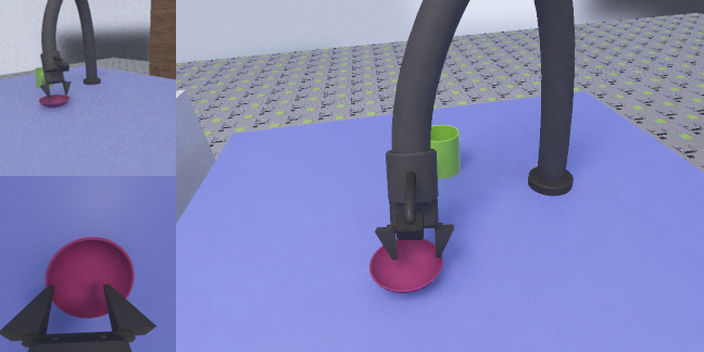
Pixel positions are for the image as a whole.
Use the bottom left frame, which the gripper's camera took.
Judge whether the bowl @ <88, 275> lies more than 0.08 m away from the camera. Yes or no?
yes
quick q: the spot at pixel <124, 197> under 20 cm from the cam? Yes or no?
yes
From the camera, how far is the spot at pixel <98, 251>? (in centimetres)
I'd say 13.2 cm.
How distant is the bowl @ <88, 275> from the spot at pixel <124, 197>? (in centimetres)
Straight line: 11.4 cm.
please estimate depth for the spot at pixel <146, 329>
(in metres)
I'd say 0.079 m.
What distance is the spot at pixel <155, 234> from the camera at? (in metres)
Its depth is about 0.144 m.
